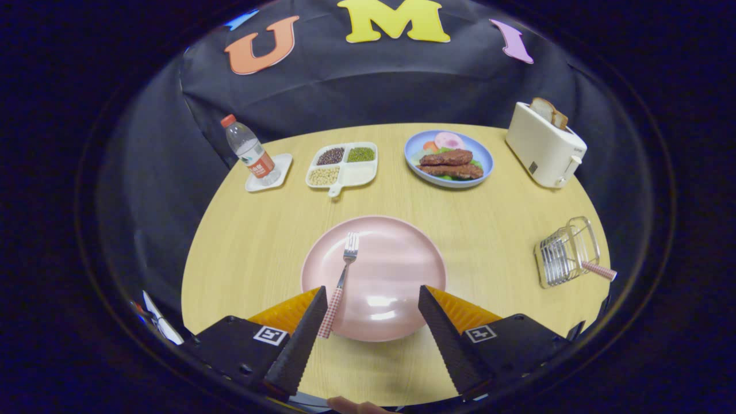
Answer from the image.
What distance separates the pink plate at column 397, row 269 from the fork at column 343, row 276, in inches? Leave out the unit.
3.1
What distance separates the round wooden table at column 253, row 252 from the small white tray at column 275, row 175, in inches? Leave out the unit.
8.8
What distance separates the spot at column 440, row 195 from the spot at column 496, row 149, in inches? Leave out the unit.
10.8
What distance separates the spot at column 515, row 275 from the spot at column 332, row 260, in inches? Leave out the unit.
11.8
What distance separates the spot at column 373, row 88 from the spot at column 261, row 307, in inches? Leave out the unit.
29.1
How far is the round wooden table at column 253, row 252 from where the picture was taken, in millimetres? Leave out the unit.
302
